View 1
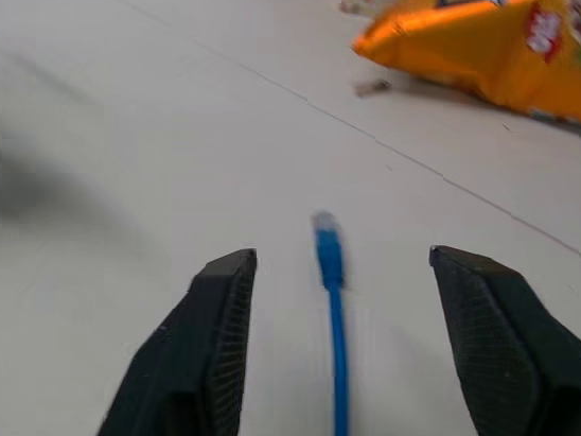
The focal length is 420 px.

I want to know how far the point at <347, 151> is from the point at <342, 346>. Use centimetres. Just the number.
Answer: 13.9
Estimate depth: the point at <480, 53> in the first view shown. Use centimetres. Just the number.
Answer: 27.0
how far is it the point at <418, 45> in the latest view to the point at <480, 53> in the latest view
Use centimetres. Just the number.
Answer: 4.1
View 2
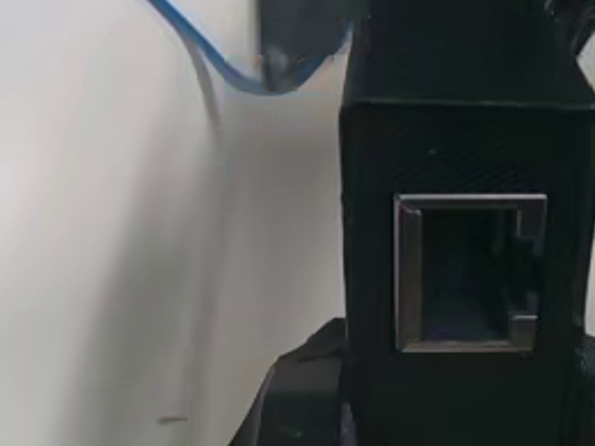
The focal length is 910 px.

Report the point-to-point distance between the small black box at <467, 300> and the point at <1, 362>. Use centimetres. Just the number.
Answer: 16.8
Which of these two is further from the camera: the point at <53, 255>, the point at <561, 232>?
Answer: point at <53, 255>
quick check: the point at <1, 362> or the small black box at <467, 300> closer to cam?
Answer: small black box at <467, 300>
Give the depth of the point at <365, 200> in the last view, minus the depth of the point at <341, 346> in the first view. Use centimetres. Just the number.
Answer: -8.0
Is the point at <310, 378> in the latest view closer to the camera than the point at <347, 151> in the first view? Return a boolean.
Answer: true
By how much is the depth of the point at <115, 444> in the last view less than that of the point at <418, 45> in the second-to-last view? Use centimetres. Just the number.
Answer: 7.1
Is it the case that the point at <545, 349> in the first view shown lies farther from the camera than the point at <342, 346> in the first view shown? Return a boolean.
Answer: false
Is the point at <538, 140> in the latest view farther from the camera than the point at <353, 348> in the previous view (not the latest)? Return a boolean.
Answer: false
